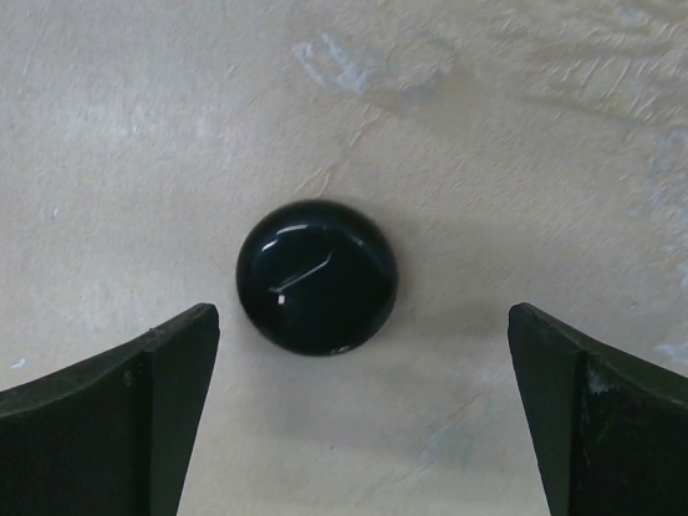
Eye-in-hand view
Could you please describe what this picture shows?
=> A glossy, dark, rounded object sits on a worn, pale greyish-beige surface, with two black gripper fingers reaching in from the lower left and lower right.
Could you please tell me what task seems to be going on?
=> The gripper seems to be approaching the shiny black round object, perhaps to pick it up.
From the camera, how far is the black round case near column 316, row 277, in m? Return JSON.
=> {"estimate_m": 0.145}
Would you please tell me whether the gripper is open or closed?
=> The gripper is open.
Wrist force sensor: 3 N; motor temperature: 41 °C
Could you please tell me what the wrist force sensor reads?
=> The wrist force sensor reads 3 N.
